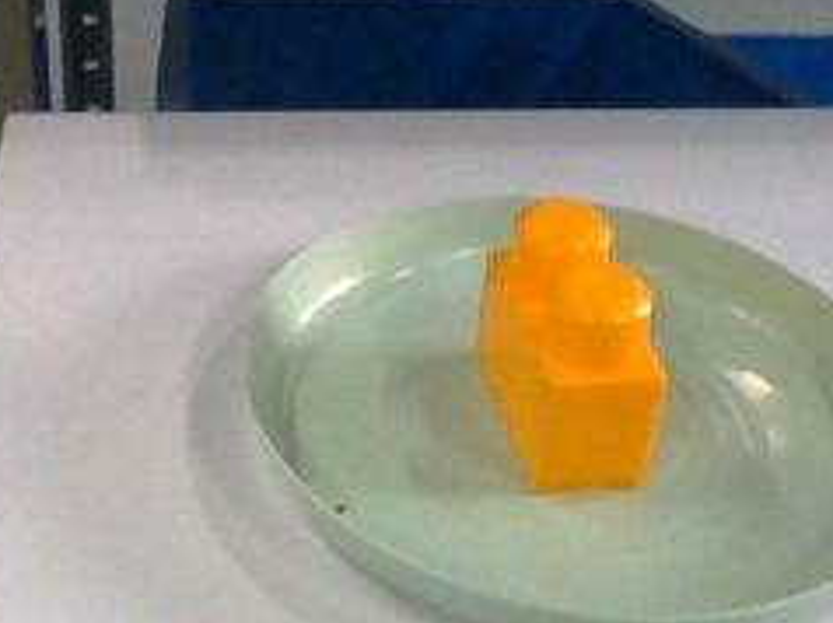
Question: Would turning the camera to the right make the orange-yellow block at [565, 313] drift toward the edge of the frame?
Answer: no

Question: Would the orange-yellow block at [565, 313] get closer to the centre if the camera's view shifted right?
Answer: yes

